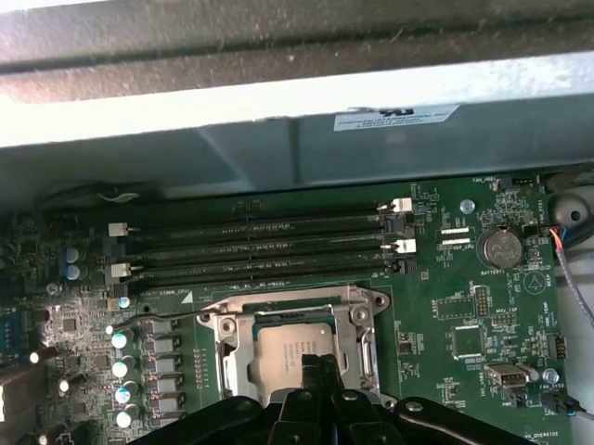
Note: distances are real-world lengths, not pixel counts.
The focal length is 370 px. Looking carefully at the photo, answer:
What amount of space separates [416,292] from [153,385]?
0.15 metres

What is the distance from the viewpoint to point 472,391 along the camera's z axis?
195 millimetres

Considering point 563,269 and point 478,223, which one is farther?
point 478,223

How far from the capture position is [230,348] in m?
0.19

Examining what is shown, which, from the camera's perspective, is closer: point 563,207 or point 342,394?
point 342,394

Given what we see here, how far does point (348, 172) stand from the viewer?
0.567ft

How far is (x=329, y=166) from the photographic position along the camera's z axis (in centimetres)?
15.2

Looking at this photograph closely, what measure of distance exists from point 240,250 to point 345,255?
56mm

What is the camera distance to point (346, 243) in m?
0.20

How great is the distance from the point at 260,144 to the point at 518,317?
17.4 cm

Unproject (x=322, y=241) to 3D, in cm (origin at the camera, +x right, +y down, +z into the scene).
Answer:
(1.3, 0.8, 19.7)

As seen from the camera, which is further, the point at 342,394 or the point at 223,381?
the point at 223,381

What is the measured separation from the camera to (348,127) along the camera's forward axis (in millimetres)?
99

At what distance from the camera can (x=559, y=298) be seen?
0.21 metres

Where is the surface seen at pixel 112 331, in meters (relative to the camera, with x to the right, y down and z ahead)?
(-0.100, 0.056, 0.196)

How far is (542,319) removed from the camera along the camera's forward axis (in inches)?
7.75

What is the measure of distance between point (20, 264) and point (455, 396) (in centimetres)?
24.8
